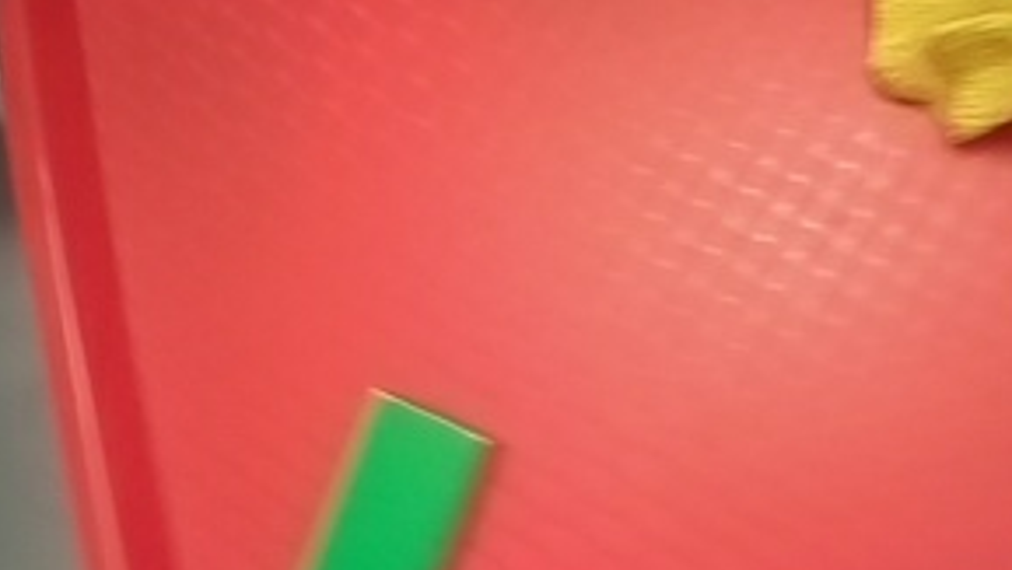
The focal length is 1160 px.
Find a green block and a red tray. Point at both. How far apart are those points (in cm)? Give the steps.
Green block: at (393, 515), depth ≈ 27.9 cm
Red tray: at (425, 89), depth ≈ 30.0 cm
Gap in the image plane ≈ 10.9 cm
Depth gap = 30.0 - 27.9 = 2.1 cm
Total distance = √(gap in the image plane² + depth gap²) = √(10.9² + 2.1²) = 11.1 cm
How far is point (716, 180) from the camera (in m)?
0.284
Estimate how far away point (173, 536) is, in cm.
30.5
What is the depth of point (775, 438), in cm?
27.8
